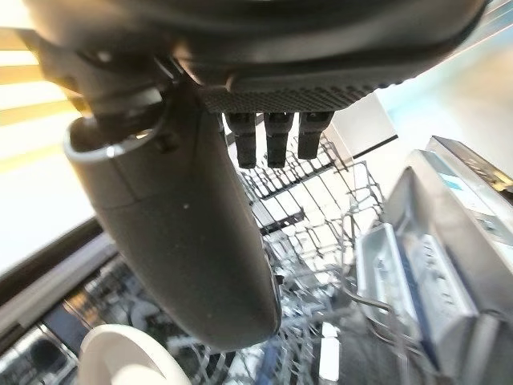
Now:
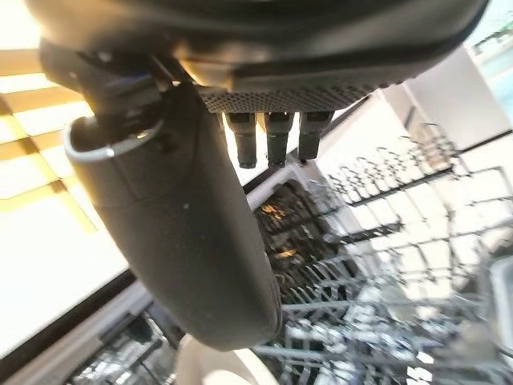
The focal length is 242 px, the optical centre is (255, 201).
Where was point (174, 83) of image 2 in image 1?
on the gripper
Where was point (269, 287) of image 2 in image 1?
on the gripper
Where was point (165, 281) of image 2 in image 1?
on the gripper
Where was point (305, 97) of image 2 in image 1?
on the gripper
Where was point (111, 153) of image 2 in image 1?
on the gripper
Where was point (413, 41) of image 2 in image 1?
on the gripper
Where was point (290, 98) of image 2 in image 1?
on the gripper
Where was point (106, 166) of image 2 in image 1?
on the gripper
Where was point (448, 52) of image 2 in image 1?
on the gripper
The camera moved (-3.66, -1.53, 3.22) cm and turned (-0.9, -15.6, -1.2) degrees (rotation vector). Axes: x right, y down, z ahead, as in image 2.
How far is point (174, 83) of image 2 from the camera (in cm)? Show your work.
In image 1: it moves with the camera, so can't triangulate
Depth ~ 5.1 cm
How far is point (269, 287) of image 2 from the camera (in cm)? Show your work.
In image 1: it moves with the camera, so can't triangulate
Depth ~ 9.1 cm
